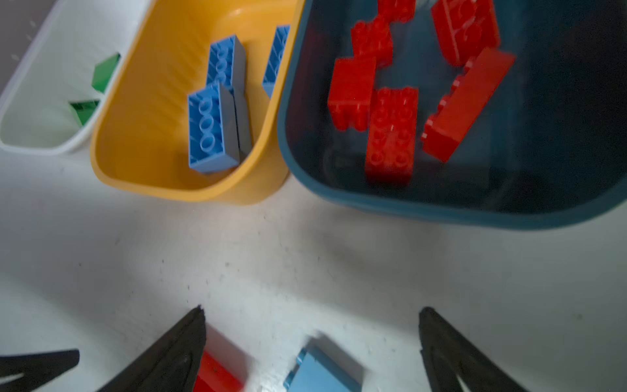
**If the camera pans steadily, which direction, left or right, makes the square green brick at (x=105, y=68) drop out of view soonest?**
right

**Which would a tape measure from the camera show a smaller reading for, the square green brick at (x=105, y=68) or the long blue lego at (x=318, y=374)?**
the long blue lego

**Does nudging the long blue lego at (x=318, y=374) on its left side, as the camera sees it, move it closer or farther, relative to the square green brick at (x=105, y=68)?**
farther

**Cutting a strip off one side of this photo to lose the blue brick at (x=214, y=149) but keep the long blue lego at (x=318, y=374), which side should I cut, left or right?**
left

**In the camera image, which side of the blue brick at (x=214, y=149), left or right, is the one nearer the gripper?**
right

